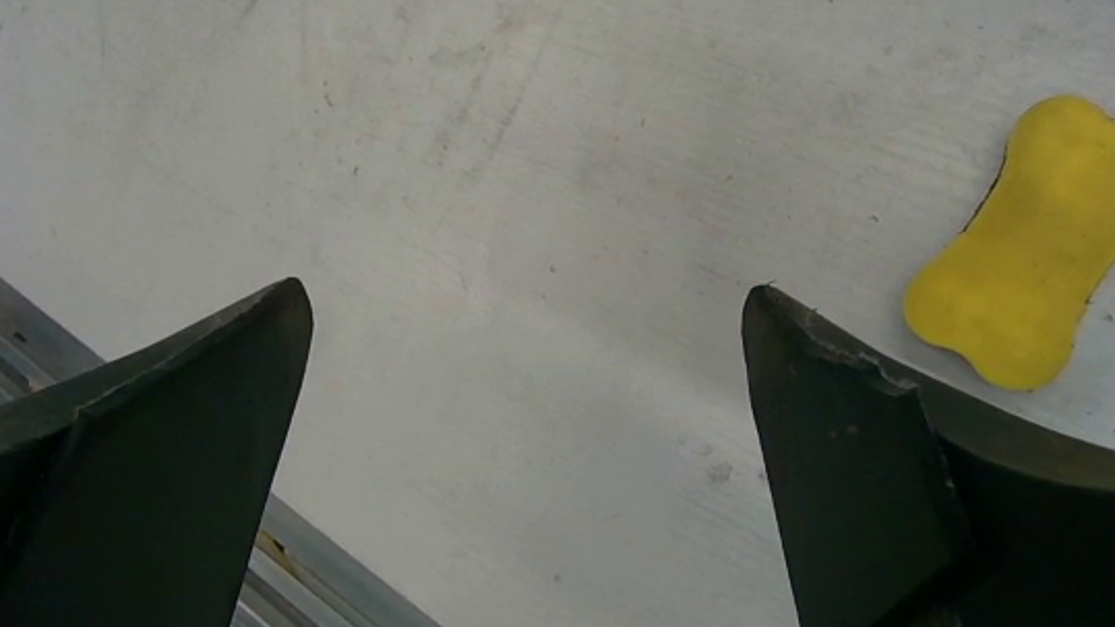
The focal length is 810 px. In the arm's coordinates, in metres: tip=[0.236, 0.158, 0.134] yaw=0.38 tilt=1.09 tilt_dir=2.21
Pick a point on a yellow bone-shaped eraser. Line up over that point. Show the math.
Yellow bone-shaped eraser: at (1049, 245)
Spot straight below the gripper: (707, 314)
Error right in the image ≈ 0.093 m
Error up in the image ≈ 0.015 m
Image right, in the arm's axes = (cos(yaw), sin(yaw)) = (cos(0.38), sin(0.38)) = (0.929, 0.371)
Image up, in the arm's axes = (-sin(yaw), cos(yaw)) = (-0.371, 0.929)
Move = error right × image right + error up × image up = 0.093 × (0.929, 0.371) + 0.015 × (-0.371, 0.929) = (0.081, 0.048) m
Goal = tip + move = (0.236, 0.158) + (0.081, 0.048) = (0.317, 0.206) m
Distance to move = √(0.081² + 0.048²) = 0.094 m
Lined up before the move (within 0.02 m)? 0.094 ≥ 0.02, so no
